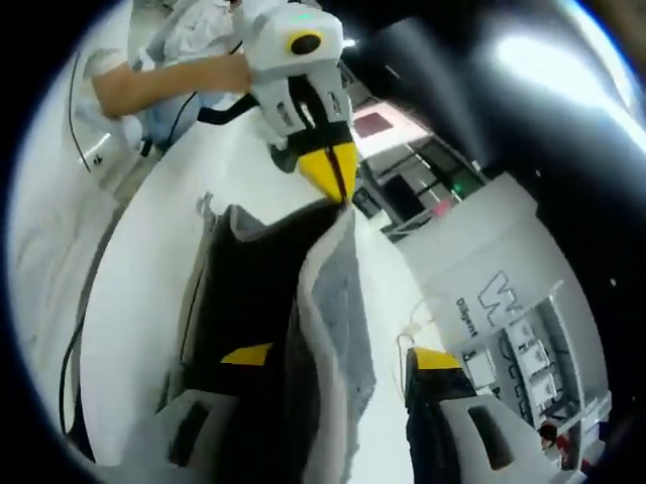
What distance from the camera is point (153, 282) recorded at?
0.545 feet

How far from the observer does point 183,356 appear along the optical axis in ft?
0.481

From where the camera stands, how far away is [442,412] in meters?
0.047

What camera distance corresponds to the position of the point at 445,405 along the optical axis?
0.050 metres

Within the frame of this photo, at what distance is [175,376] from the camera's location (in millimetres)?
124

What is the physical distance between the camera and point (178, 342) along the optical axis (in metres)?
0.152

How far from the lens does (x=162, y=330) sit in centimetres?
14.4

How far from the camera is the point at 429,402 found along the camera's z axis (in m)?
0.055

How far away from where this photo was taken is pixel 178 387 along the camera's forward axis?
0.119 m
